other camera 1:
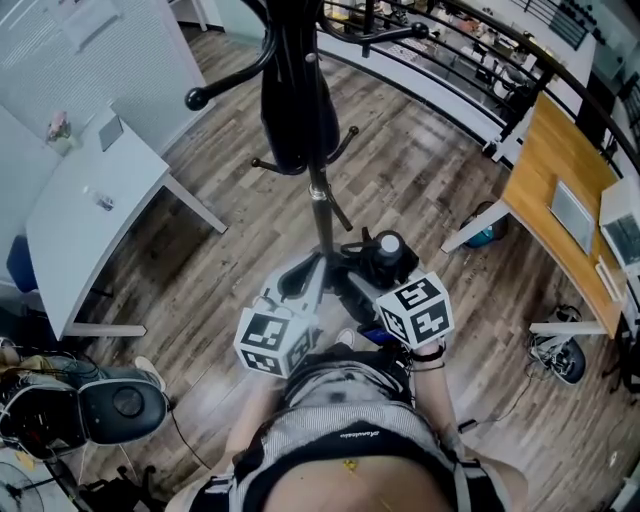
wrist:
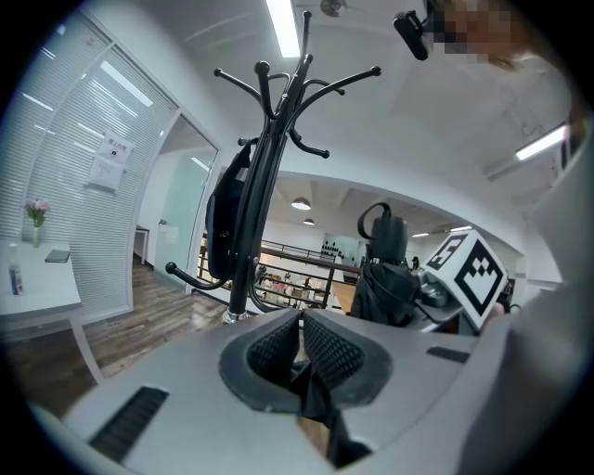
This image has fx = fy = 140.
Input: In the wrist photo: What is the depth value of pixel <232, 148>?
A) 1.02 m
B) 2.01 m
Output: B
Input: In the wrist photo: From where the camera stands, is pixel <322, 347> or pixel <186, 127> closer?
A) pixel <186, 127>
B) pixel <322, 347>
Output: B
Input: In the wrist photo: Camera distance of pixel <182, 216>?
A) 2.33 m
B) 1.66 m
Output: B
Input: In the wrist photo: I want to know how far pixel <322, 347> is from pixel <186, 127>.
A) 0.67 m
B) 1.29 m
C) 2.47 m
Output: C
